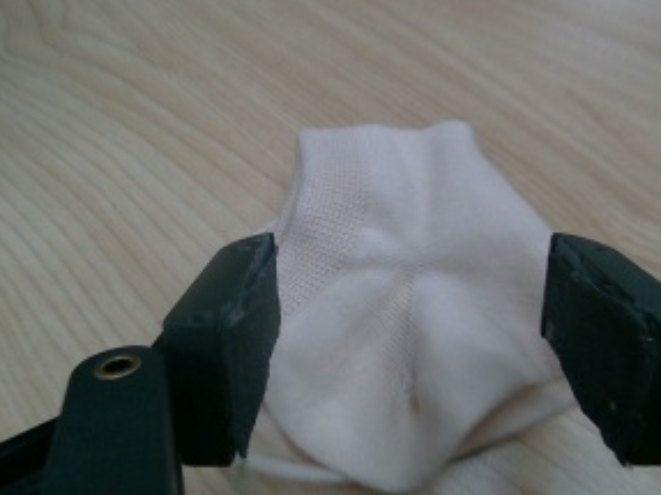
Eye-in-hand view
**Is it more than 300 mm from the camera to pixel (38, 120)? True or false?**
False

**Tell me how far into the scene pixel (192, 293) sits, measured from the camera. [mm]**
About 76 mm

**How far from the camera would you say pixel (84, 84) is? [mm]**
About 207 mm

